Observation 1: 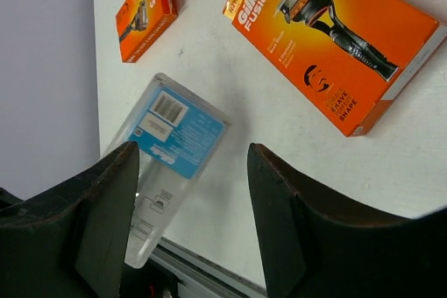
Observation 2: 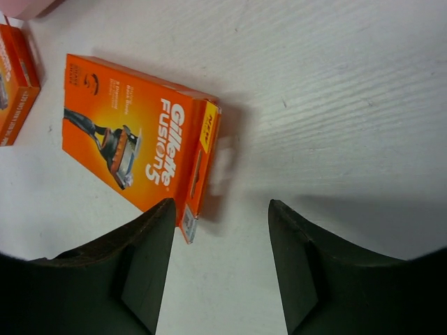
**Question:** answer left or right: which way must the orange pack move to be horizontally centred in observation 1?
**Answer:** Left

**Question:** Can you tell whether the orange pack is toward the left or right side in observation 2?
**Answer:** Left

